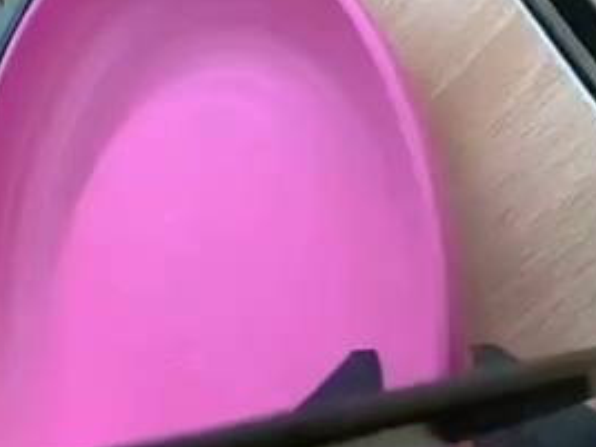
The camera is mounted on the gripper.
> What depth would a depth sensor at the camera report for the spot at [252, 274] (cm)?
About 22.1 centimeters.
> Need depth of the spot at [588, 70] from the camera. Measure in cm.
About 17.0 centimeters.
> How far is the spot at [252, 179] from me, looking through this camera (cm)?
About 22.2 centimeters.
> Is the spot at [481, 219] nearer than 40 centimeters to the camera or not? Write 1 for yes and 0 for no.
1
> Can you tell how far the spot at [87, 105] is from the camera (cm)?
About 26.7 centimeters.
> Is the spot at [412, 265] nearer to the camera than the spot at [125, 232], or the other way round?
The spot at [412, 265].
